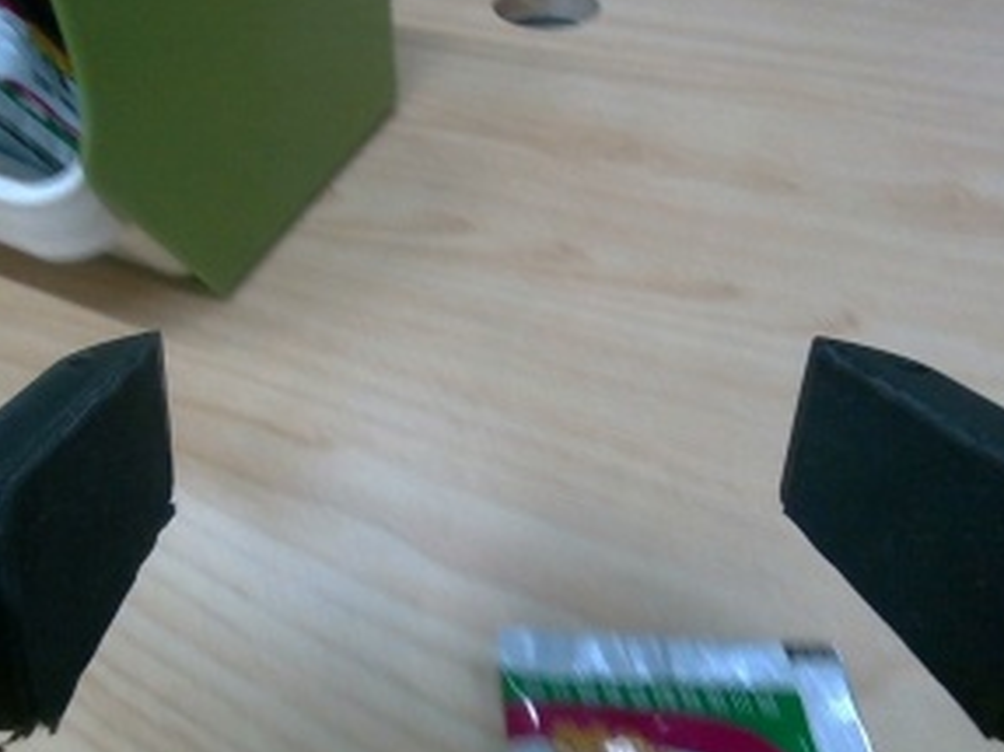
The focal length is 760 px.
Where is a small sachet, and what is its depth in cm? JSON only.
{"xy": [676, 708], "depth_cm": 14.4}
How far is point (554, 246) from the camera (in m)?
0.244
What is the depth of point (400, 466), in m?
0.193
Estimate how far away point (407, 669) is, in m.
0.159
